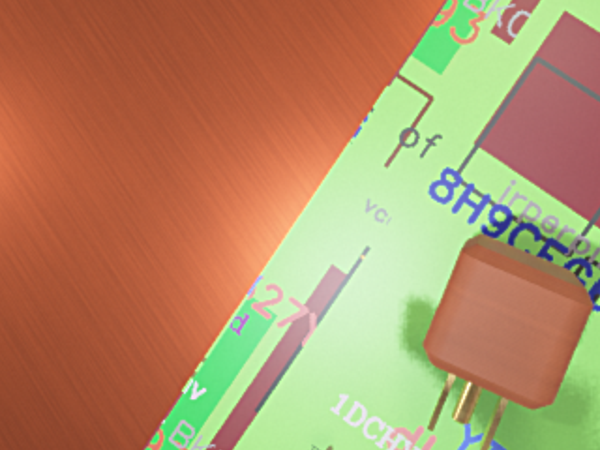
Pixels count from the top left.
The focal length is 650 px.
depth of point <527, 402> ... 133 mm.
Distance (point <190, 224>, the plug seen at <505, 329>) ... 126 mm.
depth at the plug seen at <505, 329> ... 133 mm.
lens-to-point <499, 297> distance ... 133 mm.
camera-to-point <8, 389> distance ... 253 mm.
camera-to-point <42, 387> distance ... 249 mm.
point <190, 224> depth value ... 230 mm.
